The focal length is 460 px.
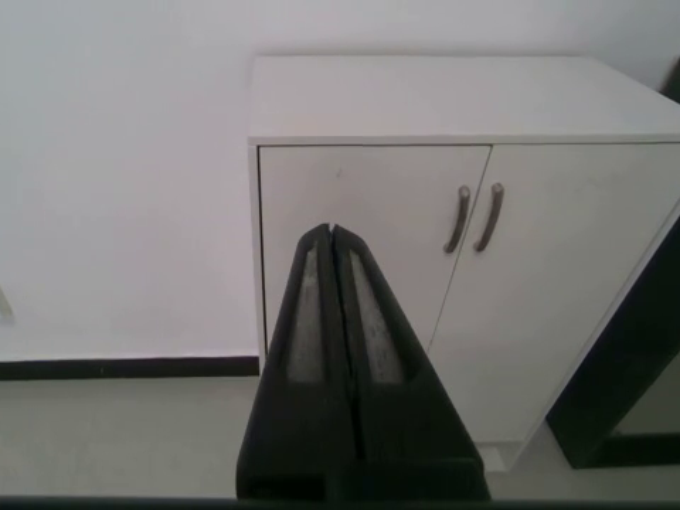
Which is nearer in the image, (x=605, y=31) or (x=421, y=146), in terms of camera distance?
(x=421, y=146)

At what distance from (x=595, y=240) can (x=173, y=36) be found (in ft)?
2.008

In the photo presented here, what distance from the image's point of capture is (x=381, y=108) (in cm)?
51.3

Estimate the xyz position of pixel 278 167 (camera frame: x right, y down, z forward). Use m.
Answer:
(-0.062, -0.086, 0.458)

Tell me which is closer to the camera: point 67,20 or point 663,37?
point 67,20

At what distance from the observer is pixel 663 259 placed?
30.11 inches

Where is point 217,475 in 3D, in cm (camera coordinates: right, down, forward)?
(-25.5, 45.7, 93.1)

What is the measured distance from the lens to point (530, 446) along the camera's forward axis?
1063 mm

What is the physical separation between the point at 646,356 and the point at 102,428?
1.053 m

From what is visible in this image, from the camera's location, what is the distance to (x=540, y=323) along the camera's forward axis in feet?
2.254

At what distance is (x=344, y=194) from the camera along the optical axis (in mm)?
495

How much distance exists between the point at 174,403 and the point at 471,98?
34.55 inches

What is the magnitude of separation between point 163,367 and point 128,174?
503mm

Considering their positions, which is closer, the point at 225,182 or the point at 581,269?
the point at 581,269

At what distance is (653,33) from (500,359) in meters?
0.526

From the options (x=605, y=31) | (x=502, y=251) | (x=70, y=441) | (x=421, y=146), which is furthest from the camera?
(x=70, y=441)

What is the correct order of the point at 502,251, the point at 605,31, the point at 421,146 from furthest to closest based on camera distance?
1. the point at 605,31
2. the point at 502,251
3. the point at 421,146

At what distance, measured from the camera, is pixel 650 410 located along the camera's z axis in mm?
877

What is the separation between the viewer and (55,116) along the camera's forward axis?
66.7cm

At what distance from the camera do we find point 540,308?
0.666 metres

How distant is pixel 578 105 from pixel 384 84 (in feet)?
0.729

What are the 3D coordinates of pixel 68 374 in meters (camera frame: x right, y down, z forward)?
(-0.639, 0.282, 1.024)

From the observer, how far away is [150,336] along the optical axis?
0.992 m
